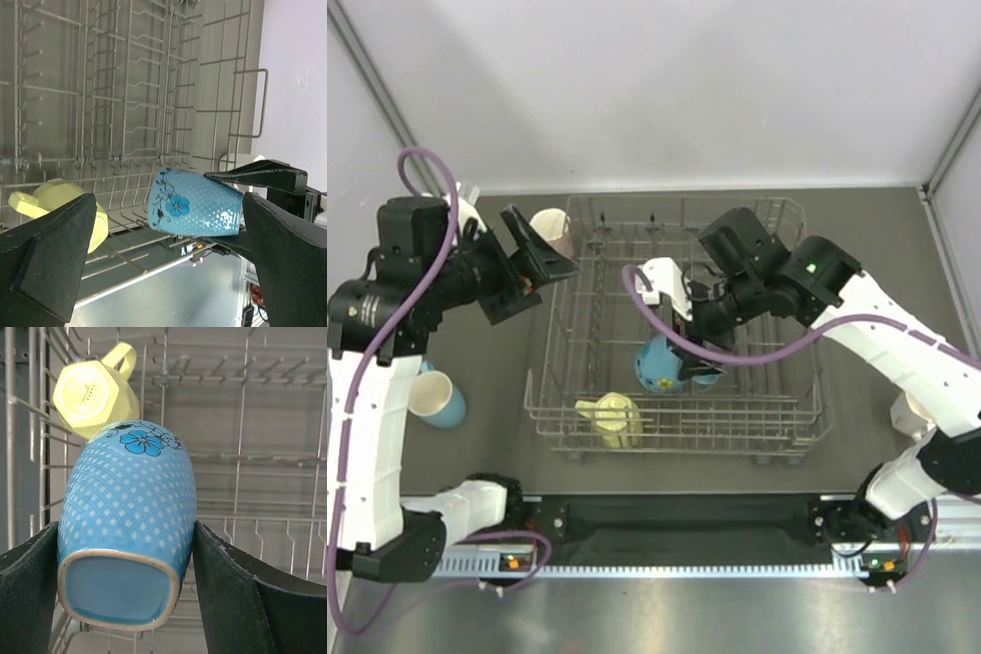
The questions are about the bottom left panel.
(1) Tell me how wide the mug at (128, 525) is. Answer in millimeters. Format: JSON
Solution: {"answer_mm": 63}
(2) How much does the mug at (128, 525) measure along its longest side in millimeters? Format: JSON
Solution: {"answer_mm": 115}
